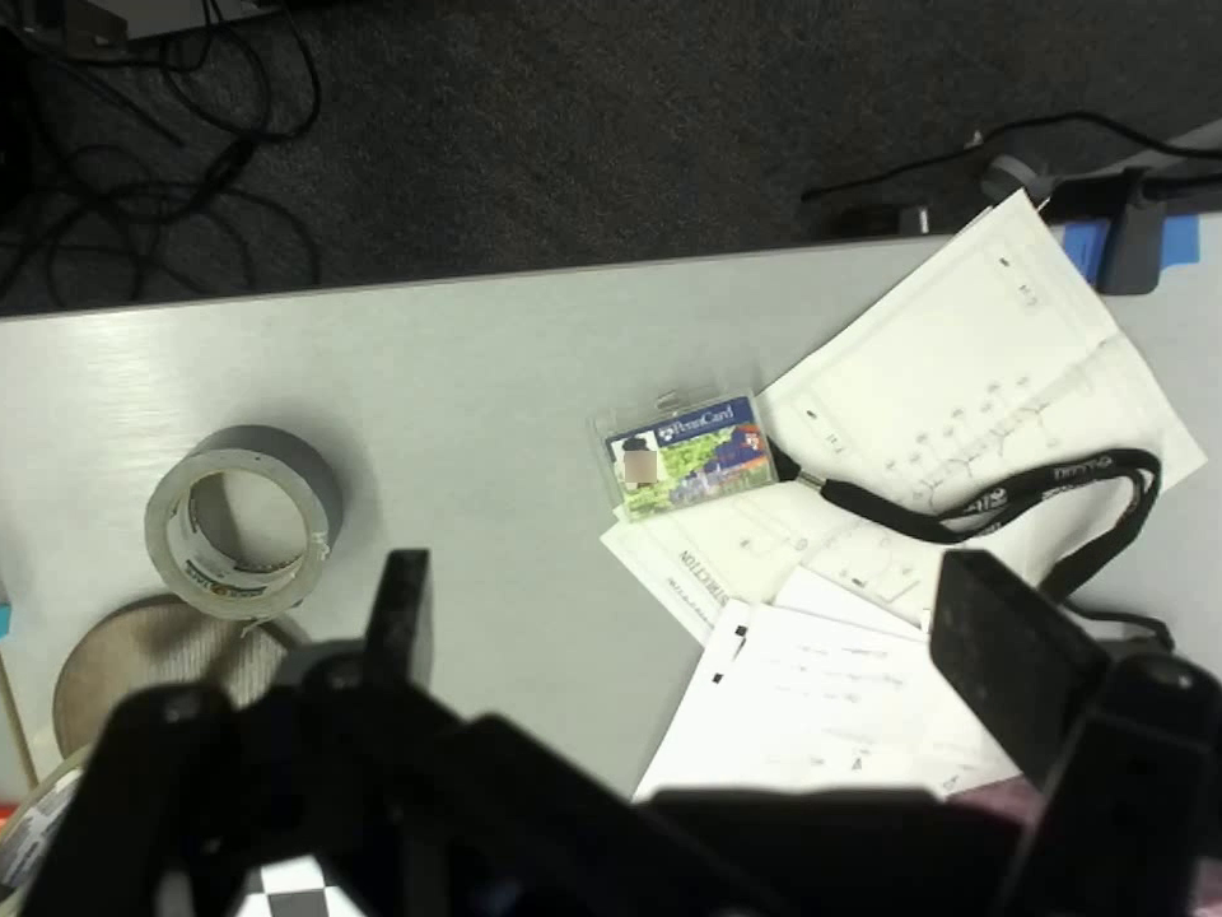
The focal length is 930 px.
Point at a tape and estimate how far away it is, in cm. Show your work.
Pixel: (237, 590)
Edge pixels: (199, 609), (287, 433)
Apparent span = √((287 − 199)² + (609 − 433)²) = 197 px
Physical span ≈ 11.2 cm
Depth = focal length × physical span ÷ apparent span = 930 × 11.2 ÷ 197 = 52.9 cm
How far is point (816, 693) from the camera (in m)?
0.605
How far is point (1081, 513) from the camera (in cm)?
57.0
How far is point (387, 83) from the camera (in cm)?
122.0
